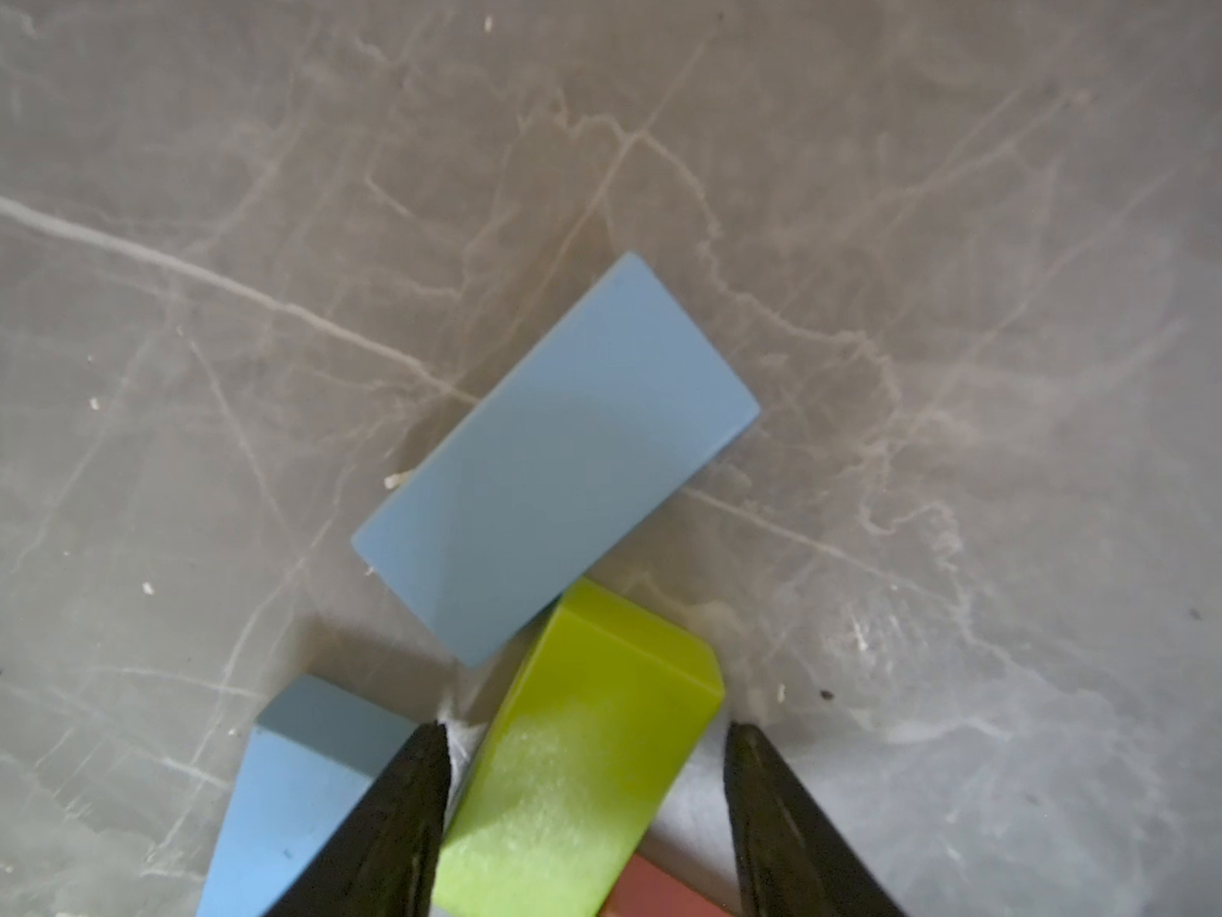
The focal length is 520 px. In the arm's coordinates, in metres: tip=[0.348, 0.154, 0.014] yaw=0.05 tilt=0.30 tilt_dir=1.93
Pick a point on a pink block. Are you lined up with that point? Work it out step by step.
Pink block: pixel (662, 886)
Spot straight below the gripper: (579, 754)
Gap right in the picture: about 0.016 m
Gap up in the picture: about -0.028 m
Picture right, in the arm's axes = (cos(yaw), sin(yaw)) = (cos(0.05), sin(0.05)) = (0.999, 0.050)
Picture up, in the arm's axes = (-sin(yaw), cos(yaw)) = (-0.050, 0.999)
Move = gap right * picture right + gap up * picture up = 0.016 * (0.999, 0.050) + (-0.028) * (-0.050, 0.999) = (0.017, -0.027) m
New position = tip + move = (0.348, 0.154) + (0.017, -0.027) = (0.365, 0.127) m
Length of the move = sqrt(0.017^2 + (-0.027)^2) = 0.032 m
Lined up (within 0.02 m)? 0.032 >= 0.02, so no
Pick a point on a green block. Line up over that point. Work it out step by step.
Green block: pixel (615, 696)
Spot straight below the gripper: (579, 754)
Gap right in the picture: about 0.007 m
Gap up in the picture: about 0.018 m
Picture right, in the arm's axes = (cos(yaw), sin(yaw)) = (cos(0.05), sin(0.05)) = (0.999, 0.050)
Picture up, in the arm's axes = (-sin(yaw), cos(yaw)) = (-0.050, 0.999)
Move = gap right * picture right + gap up * picture up = 0.007 * (0.999, 0.050) + 0.018 * (-0.050, 0.999) = (0.006, 0.018) m
New position = tip + move = (0.348, 0.154) + (0.006, 0.018) = (0.354, 0.172) m
Length of the move = sqrt(0.006^2 + 0.018^2) = 0.019 m
Lined up before moving (within 0.02 m)? 0.019 < 0.02, so yes
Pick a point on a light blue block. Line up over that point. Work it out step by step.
Light blue block: pixel (620, 406)
Spot straight below the gripper: (579, 754)
Gap right in the picture: about 0.006 m
Gap up in the picture: about 0.060 m
Picture right, in the arm's axes = (cos(yaw), sin(yaw)) = (cos(0.05), sin(0.05)) = (0.999, 0.050)
Picture up, in the arm's axes = (-sin(yaw), cos(yaw)) = (-0.050, 0.999)
Move = gap right * picture right + gap up * picture up = 0.006 * (0.999, 0.050) + 0.060 * (-0.050, 0.999) = (0.003, 0.060) m
New position = tip + move = (0.348, 0.154) + (0.003, 0.060) = (0.351, 0.214) m
Length of the move = sqrt(0.003^2 + 0.060^2) = 0.060 m
Lined up before moving (within 0.02 m)? 0.060 >= 0.02, so no
